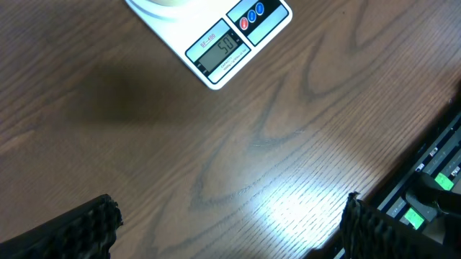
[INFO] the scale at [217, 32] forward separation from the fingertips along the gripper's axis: 0.250 m
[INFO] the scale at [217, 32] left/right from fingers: 0.019 m left
